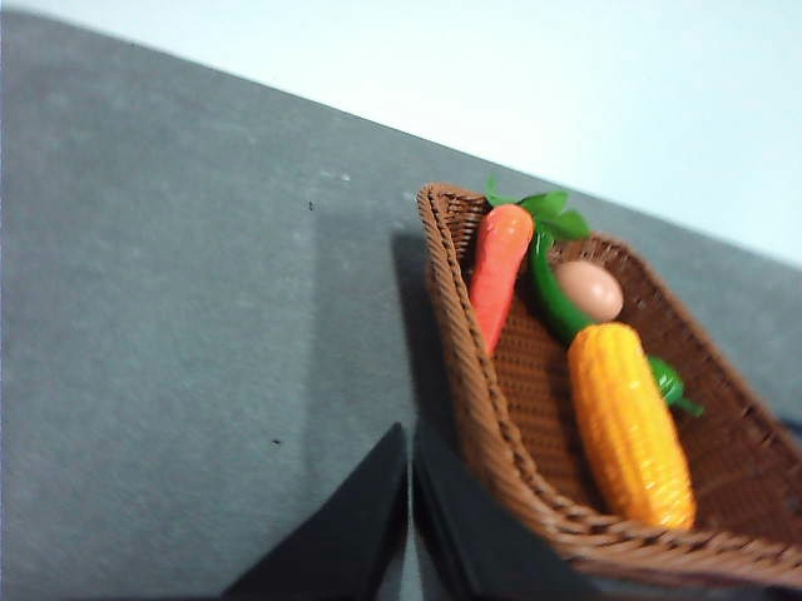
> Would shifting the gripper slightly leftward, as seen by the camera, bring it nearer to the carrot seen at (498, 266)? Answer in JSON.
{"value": "no"}
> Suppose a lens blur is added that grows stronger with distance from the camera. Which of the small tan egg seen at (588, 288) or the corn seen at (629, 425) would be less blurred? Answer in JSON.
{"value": "the corn"}
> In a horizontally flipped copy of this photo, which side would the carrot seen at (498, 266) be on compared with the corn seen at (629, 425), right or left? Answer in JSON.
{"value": "right"}
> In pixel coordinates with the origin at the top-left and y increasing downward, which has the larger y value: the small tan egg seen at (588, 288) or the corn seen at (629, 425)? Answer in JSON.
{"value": "the corn"}
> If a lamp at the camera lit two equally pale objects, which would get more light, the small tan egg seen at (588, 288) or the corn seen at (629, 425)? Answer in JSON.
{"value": "the corn"}
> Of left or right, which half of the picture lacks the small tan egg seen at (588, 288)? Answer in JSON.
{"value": "left"}
